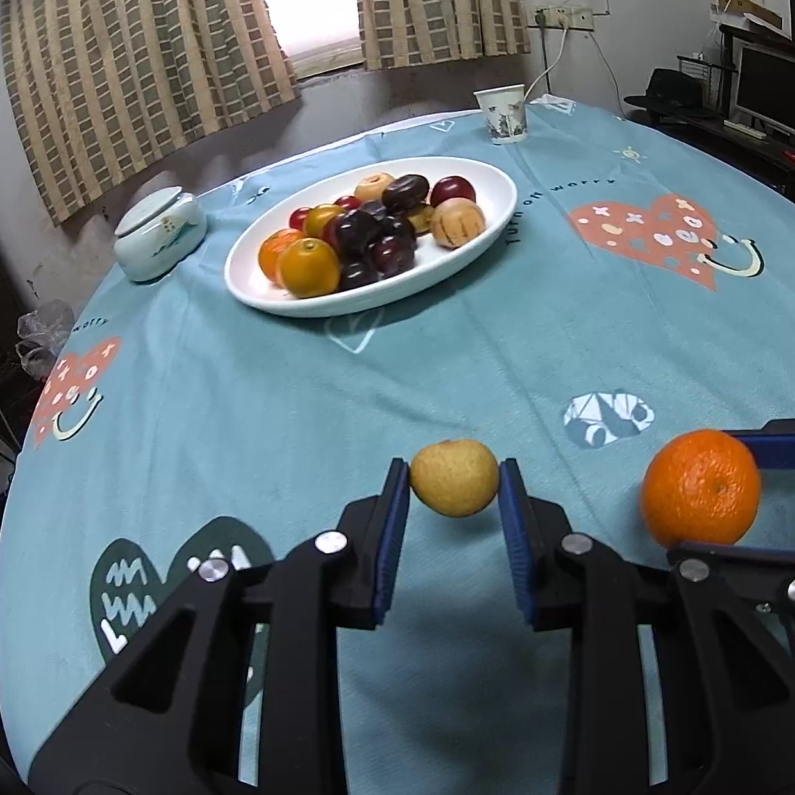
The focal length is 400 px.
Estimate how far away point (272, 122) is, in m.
0.874
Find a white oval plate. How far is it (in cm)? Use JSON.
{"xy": [491, 238], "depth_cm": 25.3}
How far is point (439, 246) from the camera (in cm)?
29.4
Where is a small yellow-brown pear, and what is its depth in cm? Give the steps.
Location: (454, 476)
Edges: (451, 440), (458, 518)
Span in pixels = √((458 − 451)² + (518 − 440)²) = 78 px
Real span ≈ 2.4 cm
Depth = focal length × real span ÷ span in pixels = 400 × 2.4 ÷ 78 = 12.3 cm
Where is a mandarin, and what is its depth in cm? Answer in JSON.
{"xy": [701, 488], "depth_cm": 10.5}
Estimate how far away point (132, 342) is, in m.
0.287
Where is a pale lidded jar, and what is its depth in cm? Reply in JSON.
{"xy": [159, 234], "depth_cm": 34.9}
